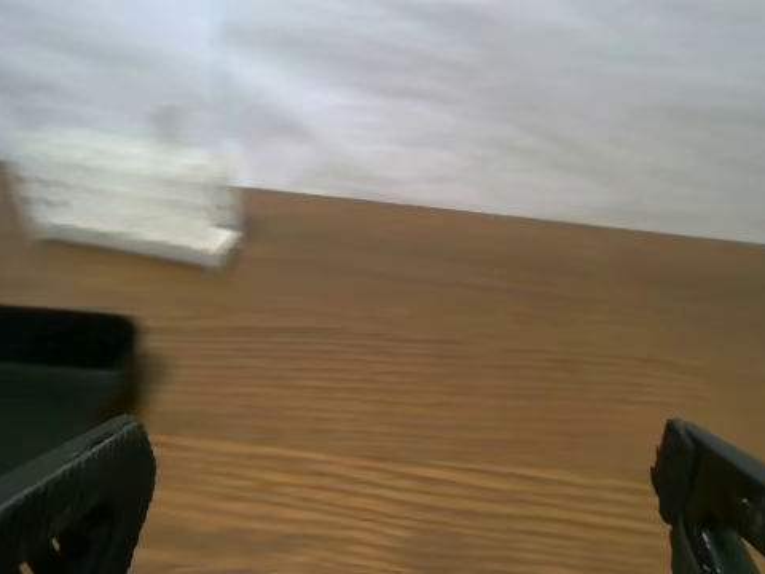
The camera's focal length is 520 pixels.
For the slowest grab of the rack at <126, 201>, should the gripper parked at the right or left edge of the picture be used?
right

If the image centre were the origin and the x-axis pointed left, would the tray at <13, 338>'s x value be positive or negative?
positive

